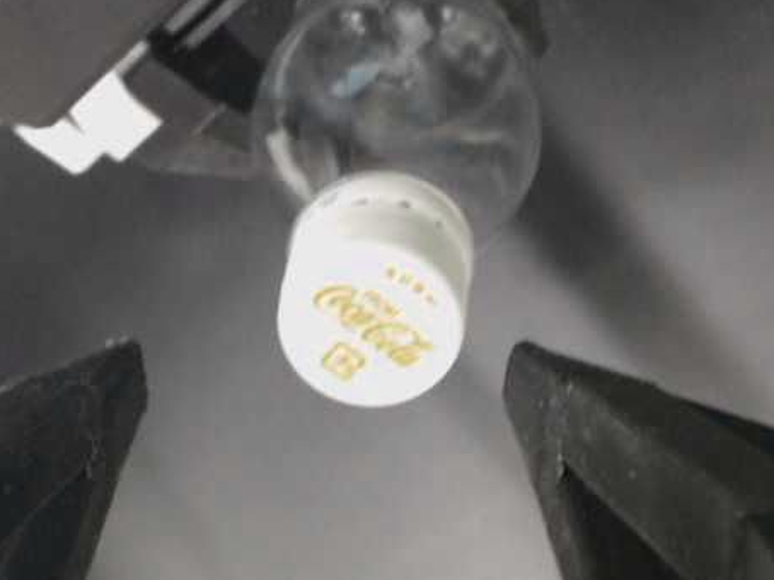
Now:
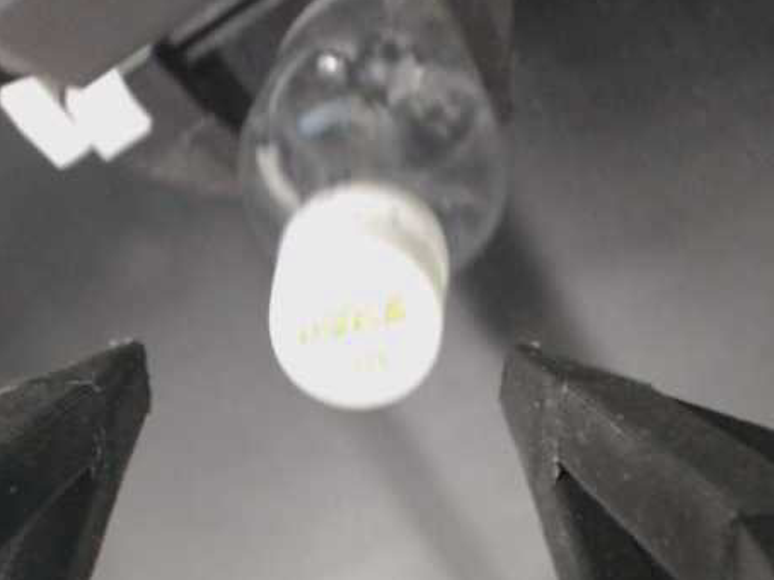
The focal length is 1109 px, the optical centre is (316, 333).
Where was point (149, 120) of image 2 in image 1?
[156, 117]
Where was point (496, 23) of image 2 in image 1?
out of view
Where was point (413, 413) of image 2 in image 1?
[487, 365]
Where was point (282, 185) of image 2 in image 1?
[294, 171]
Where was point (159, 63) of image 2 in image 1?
[156, 58]
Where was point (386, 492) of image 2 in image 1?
[469, 446]
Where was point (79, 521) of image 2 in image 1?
on the gripper
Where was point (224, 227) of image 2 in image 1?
[266, 199]
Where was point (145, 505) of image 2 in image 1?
[229, 484]
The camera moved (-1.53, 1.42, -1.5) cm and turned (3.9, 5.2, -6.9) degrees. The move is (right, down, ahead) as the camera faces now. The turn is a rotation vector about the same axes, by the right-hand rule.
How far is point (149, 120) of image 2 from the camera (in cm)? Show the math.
Same point in image 1: (156, 117)
Lens distortion: small
Without the rotation = (156, 117) rotated by (-3.9, -5.2, 6.9) degrees = (77, 168)
Disparity in x = 77 - 149 = -72 px
Pixels from centre = 77 - 316 = -239 px
Depth = (focal length * move right - pixels from centre * move ahead) / disparity = (1109 * (-1.53) - (-239) * (-1.5)) / (-72) = (-1696.77 - 358.5) / (-72) = -2055.27 / (-72) = 28.5 cm
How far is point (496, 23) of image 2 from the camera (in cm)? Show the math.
Same point in image 1: out of view, so can't triangulate
Depth ~ 29.6 cm
